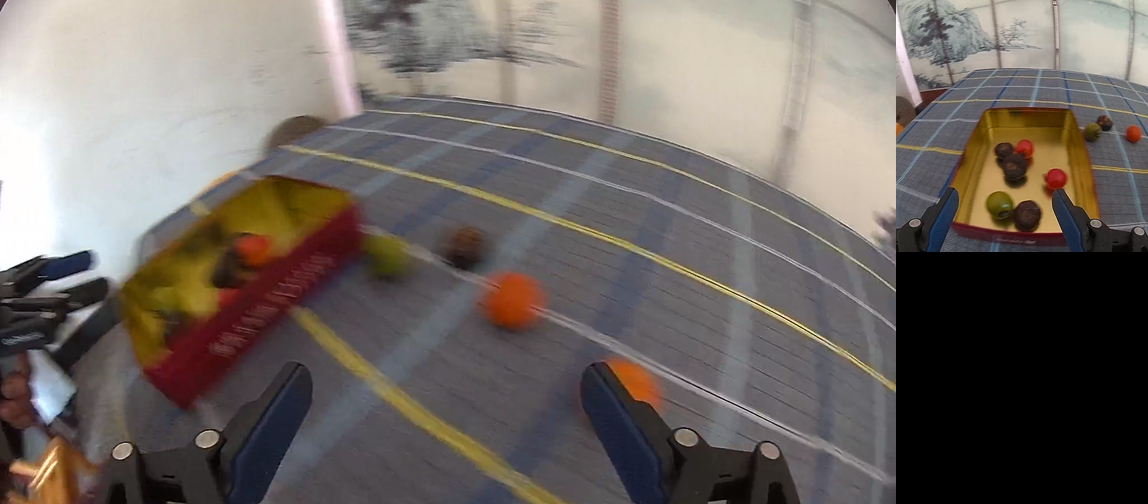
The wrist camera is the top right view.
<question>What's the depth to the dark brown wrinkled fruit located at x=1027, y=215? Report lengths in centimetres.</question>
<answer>16.8</answer>
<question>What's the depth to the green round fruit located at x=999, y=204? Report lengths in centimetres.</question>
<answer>17.2</answer>
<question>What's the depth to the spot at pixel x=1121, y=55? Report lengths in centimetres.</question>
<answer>84.5</answer>
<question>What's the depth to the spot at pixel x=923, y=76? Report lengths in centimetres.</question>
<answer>141.4</answer>
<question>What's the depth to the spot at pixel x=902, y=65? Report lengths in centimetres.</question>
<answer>131.9</answer>
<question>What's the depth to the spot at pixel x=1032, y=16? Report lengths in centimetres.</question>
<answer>89.8</answer>
